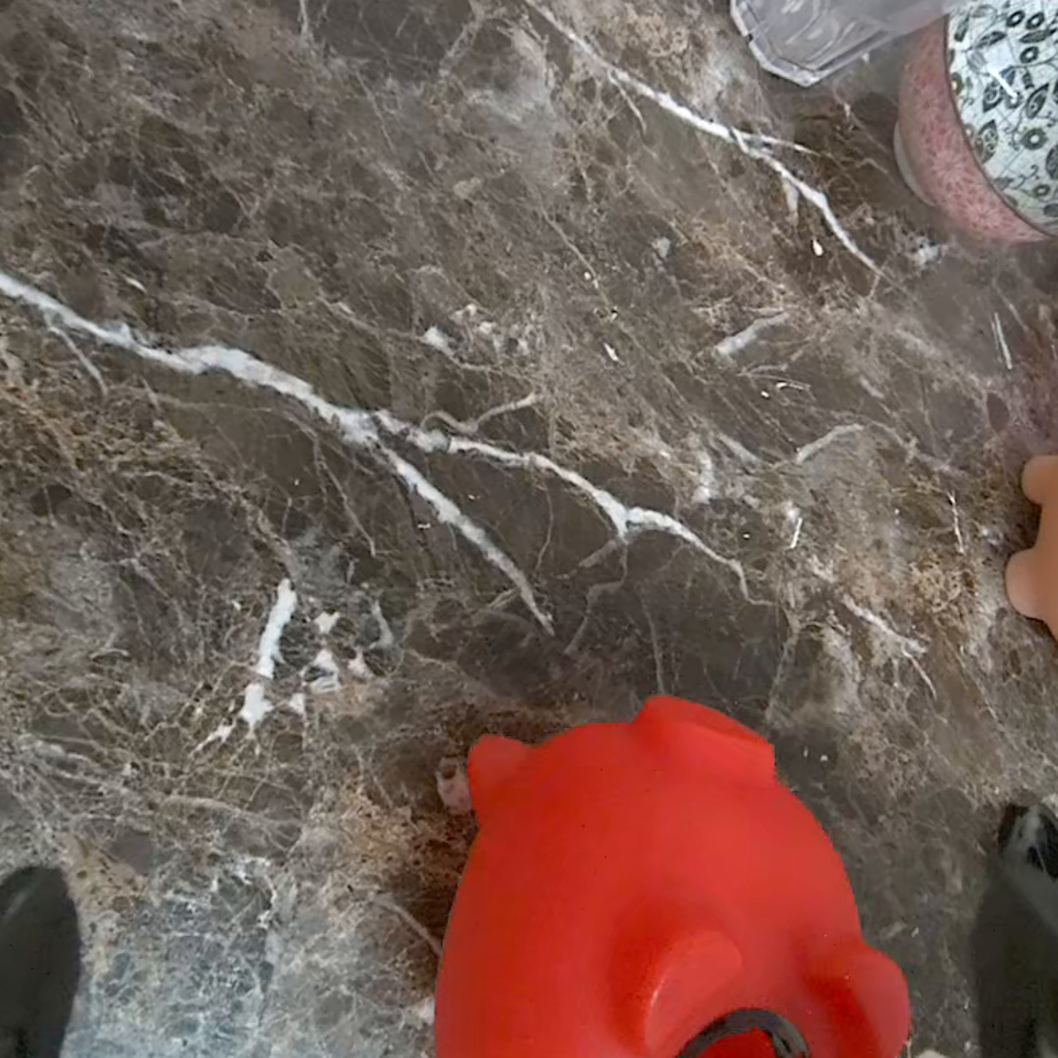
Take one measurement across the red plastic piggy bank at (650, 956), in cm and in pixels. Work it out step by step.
Real size ≈ 10.9 cm
Opposite edges: (444, 956), (885, 956)
Size in pixels = 885 − 444 = 441 px
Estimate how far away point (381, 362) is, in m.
0.295
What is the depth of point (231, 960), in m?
0.245
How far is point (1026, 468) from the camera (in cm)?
42.6
